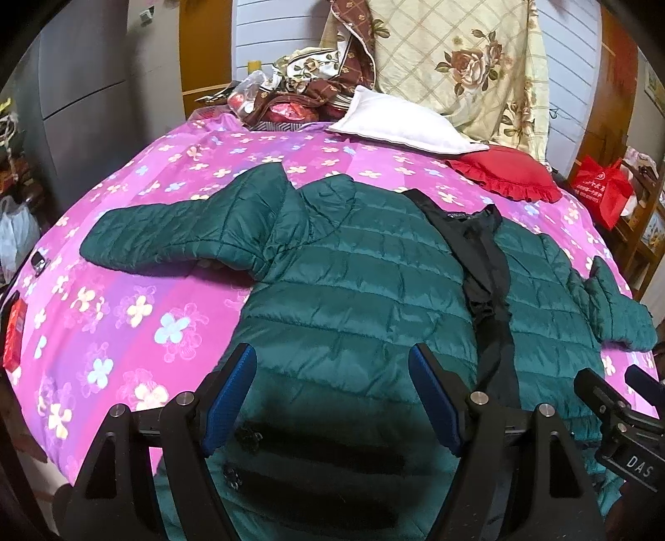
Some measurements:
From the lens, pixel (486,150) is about 20 inches away.
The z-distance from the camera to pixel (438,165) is 22 inches.
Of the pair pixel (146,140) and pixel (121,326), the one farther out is pixel (146,140).
